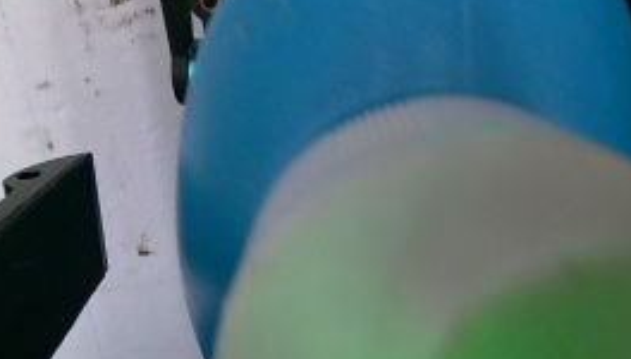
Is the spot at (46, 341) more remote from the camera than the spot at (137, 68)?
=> No.
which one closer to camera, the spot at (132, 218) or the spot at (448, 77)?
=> spot at (448, 77)
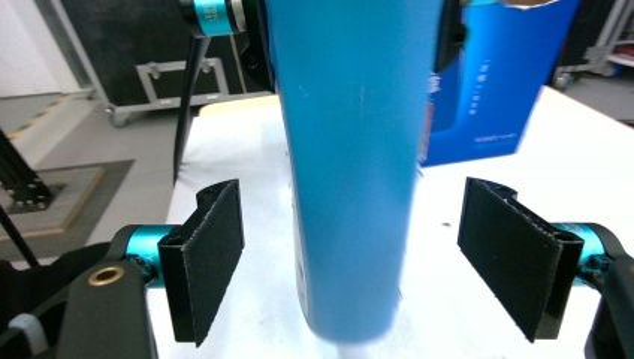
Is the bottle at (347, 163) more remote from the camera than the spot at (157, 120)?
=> No.
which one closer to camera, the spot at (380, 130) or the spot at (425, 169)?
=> spot at (380, 130)
